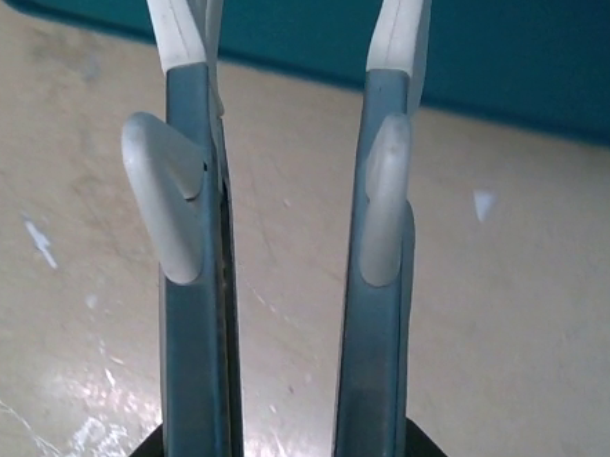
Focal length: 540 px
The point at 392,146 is 0.201 metres above the work surface.
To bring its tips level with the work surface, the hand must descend 0.187 metres.
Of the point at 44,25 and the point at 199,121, the point at 199,121 is higher.
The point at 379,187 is 0.201 metres above the work surface.
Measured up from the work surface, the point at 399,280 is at 0.200 metres.
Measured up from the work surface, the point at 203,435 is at 0.209 metres.
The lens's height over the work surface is 0.280 metres.
